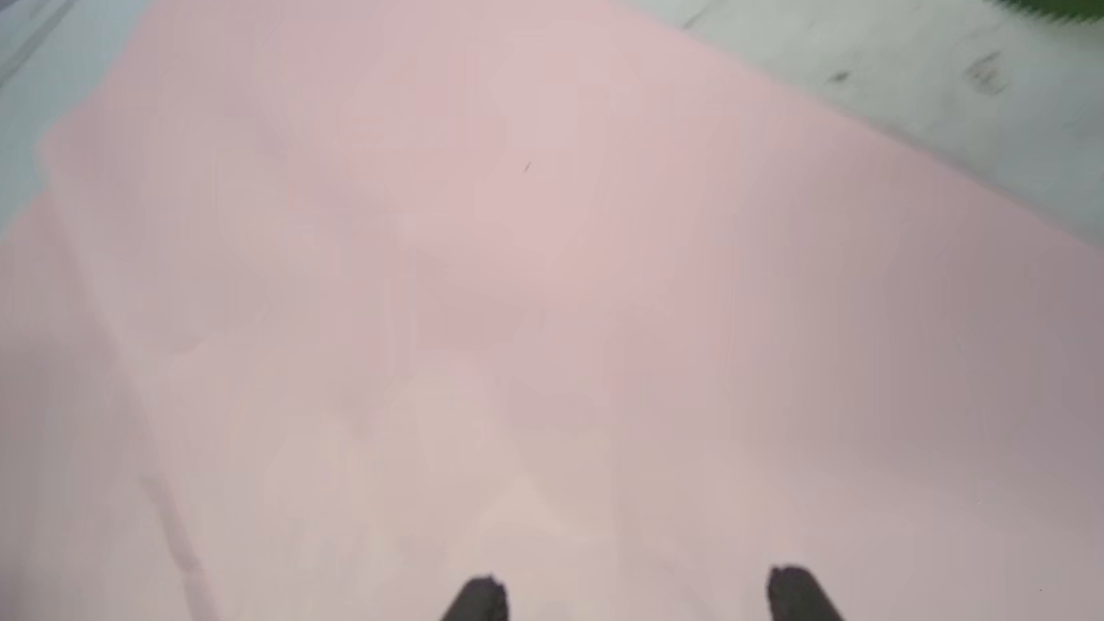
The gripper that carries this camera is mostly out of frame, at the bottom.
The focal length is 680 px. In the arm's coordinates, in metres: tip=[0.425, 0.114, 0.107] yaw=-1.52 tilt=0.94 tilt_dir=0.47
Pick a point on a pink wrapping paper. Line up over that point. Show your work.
Pink wrapping paper: pixel (477, 294)
Going straight down, the gripper lands at: (800, 557)
Offset right in the image ≈ -0.105 m
Offset up in the image ≈ 0.075 m
Image right, in the arm's axes = (cos(yaw), sin(yaw)) = (cos(-1.52), sin(-1.52)) = (0.051, -0.999)
Image up, in the arm's axes = (-sin(yaw), cos(yaw)) = (0.999, 0.051)
Move = offset right × image right + offset up × image up = -0.105 × (0.051, -0.999) + 0.075 × (0.999, 0.051) = (0.070, 0.109) m
Goal = tip + move = (0.425, 0.114) + (0.070, 0.109) = (0.495, 0.223) m
Distance to move = √(0.070² + 0.109²) = 0.130 m
Lined up to begin with (within 0.02 m)? 0.130 ≥ 0.02, so no
